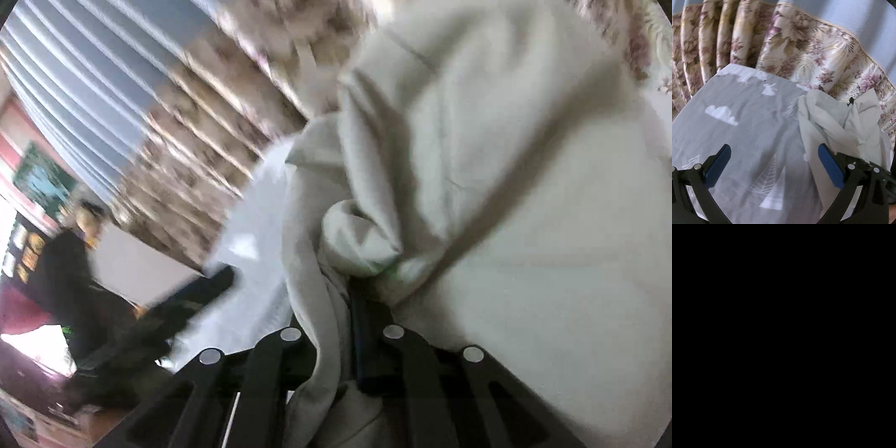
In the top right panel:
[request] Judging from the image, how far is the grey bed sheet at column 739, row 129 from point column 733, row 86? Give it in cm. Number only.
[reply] 12.9
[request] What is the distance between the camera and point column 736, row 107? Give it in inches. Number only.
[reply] 8.3
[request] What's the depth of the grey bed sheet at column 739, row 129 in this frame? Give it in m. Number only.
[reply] 0.182
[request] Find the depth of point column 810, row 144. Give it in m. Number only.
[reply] 0.205
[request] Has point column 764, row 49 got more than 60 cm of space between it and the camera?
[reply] no
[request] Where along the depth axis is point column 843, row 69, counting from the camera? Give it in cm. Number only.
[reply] 32.9
